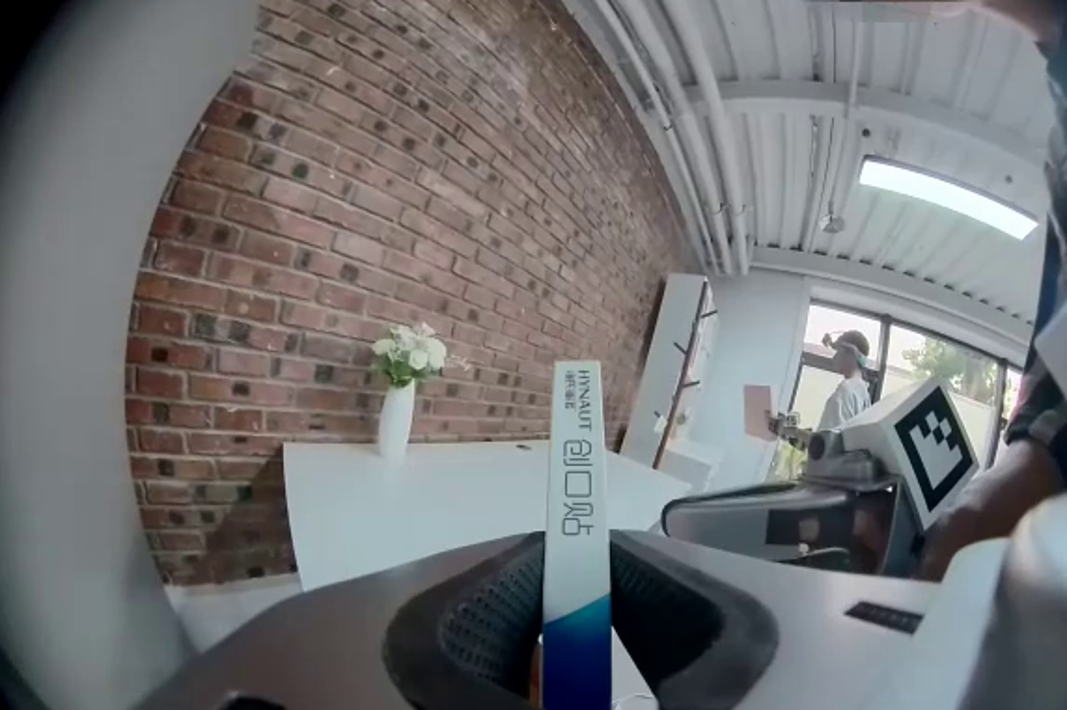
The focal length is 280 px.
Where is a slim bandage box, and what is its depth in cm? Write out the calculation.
Pixel: (579, 461)
Edges: (545, 546), (609, 546)
Size in the image = 609 - 545 = 64 px
Physical size ≈ 2.2 cm
Distance = focal length × physical size / size in the image = 280 × 2.2 / 64 = 9.6 cm
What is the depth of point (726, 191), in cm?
148.4
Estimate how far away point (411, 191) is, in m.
0.53
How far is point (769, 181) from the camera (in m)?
1.56
